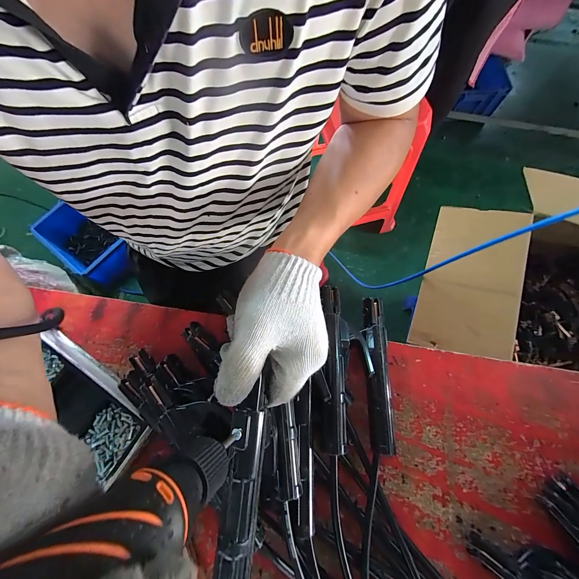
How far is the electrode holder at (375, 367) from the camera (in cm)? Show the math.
Opposite edges: (363, 299), (386, 456)
Actual size ≈ 21.0 cm
Apparent size = √((386 - 363)² + (456 - 299)²) = 159 px
Focal length ≈ 270 px
Distance from the camera = focal length · actual size / apparent size = 270 · 21.0 / 159 = 35.7 cm
